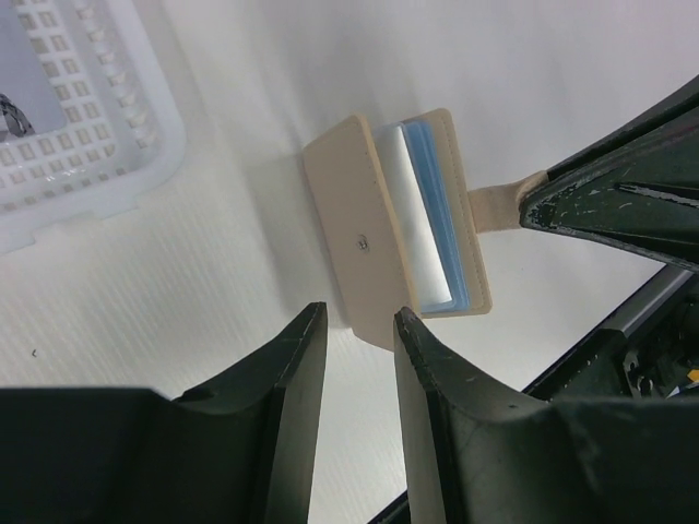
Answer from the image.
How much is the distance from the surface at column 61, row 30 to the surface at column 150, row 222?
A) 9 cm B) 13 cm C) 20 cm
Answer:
A)
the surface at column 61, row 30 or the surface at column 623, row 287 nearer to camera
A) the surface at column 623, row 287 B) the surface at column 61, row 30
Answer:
B)
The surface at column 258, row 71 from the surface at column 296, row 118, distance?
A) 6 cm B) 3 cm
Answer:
B)
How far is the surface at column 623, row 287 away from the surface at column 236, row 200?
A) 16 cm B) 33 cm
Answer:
B)
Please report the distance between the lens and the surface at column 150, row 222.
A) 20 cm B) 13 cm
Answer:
A)
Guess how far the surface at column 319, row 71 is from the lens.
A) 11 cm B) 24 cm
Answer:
B)
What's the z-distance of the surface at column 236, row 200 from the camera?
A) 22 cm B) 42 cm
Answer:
A)
